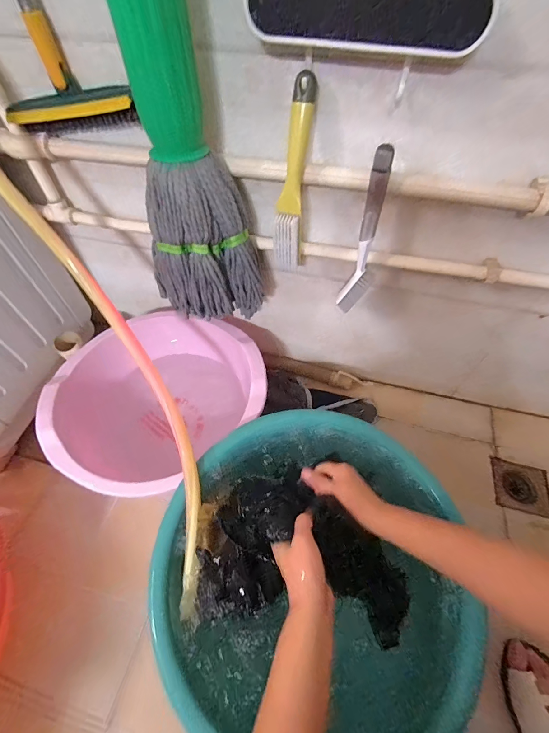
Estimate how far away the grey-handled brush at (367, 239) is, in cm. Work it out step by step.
Edge pixels: (392, 144), (347, 311)
Real span across the line of sight: about 25.0 cm
Span in the image = sqrt((392 - 347)^2 + (311 - 144)^2) = 173 px
Focal length: about 320 px
Distance = focal length * real span / span in the image = 320 * 25.0 / 173 = 46.2 cm
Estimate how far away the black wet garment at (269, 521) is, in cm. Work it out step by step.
Edge pixels: (197, 585), (407, 585)
Real span across the line of sight: about 27.8 cm
Span in the image = 407 - 197 = 210 px
Distance = focal length * real span / span in the image = 320 * 27.8 / 210 = 42.4 cm
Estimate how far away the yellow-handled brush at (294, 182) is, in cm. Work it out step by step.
Edge pixels: (304, 69), (285, 270)
Real span across the line of sight: about 26.4 cm
Span in the image = sqrt((304 - 285)^2 + (270 - 69)^2) = 202 px
Distance = focal length * real span / span in the image = 320 * 26.4 / 202 = 41.8 cm
